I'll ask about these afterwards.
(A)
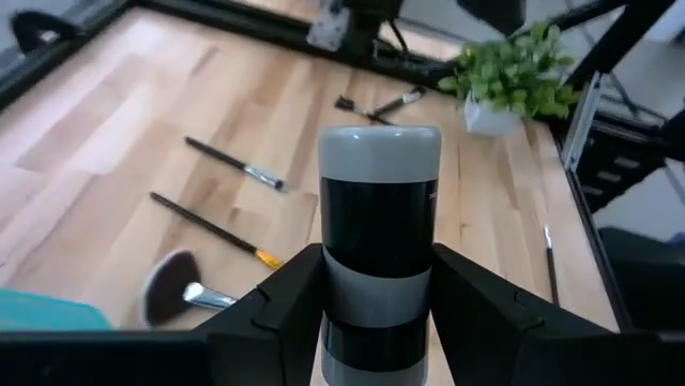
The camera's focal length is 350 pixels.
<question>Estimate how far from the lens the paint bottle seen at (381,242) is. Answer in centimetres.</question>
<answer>Its depth is about 8.6 centimetres.</answer>
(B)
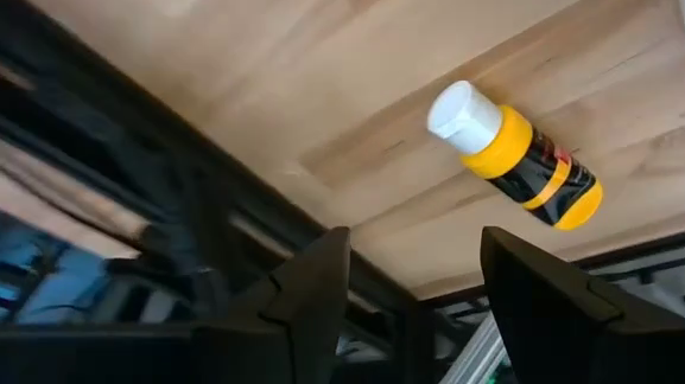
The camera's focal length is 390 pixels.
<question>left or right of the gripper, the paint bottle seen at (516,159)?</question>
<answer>Pretty sure it's right.</answer>
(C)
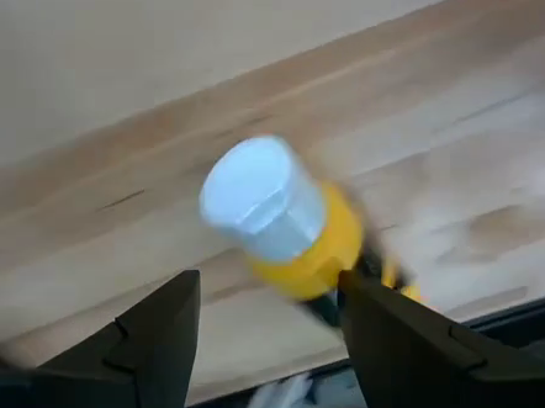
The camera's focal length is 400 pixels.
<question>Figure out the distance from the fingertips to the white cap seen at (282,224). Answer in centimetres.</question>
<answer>I'd put it at 1.9 centimetres.</answer>
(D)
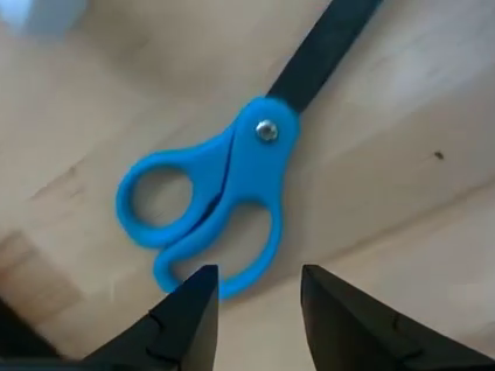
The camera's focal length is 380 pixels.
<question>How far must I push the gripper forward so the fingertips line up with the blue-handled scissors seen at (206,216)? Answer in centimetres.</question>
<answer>Around 2.0 centimetres forward.</answer>
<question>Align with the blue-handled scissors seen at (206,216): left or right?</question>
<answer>Left for the blue-handled scissors seen at (206,216).</answer>
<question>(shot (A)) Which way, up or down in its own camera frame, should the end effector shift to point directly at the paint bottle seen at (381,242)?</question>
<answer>Up, in its own frame.</answer>
